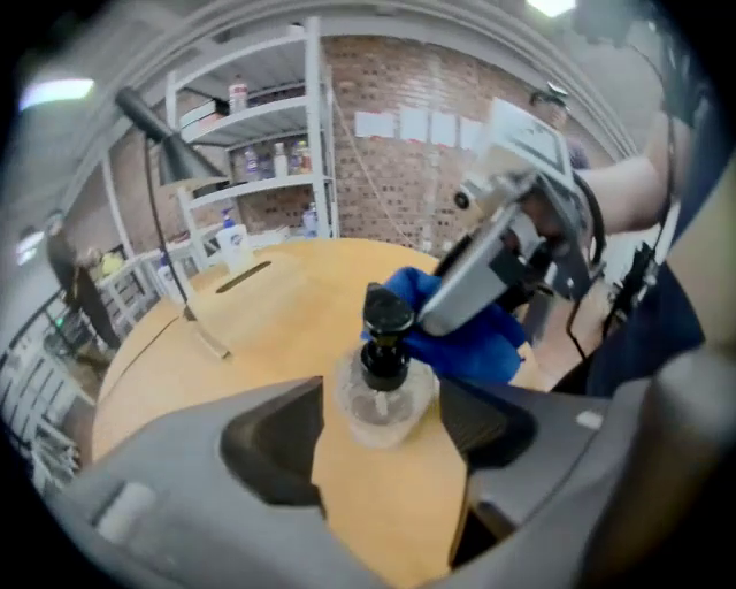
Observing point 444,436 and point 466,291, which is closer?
point 466,291

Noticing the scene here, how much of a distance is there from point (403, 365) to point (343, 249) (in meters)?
0.555

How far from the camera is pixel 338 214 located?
4.644ft

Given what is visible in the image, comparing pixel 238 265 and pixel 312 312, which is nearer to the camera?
pixel 312 312

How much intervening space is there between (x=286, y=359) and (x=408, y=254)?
461 millimetres

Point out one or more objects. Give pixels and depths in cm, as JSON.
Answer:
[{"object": "dispenser", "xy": [383, 391], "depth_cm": 9.8}, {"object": "black pump", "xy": [385, 316], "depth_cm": 8.3}]

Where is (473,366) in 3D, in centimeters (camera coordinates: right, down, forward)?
(7.3, 5.5, 11.4)

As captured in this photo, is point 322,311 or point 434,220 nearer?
point 322,311

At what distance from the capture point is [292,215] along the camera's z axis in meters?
1.356

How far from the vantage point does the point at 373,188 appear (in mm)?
1314

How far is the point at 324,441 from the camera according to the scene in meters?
0.151

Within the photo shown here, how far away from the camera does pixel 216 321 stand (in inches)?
8.15

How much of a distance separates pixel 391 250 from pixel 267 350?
1.561 ft

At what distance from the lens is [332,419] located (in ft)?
0.565

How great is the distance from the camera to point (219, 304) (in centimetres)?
21.6

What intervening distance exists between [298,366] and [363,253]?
0.413 m

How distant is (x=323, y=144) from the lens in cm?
105.2

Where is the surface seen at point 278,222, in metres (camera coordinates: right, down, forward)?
(-0.857, -0.623, 1.372)
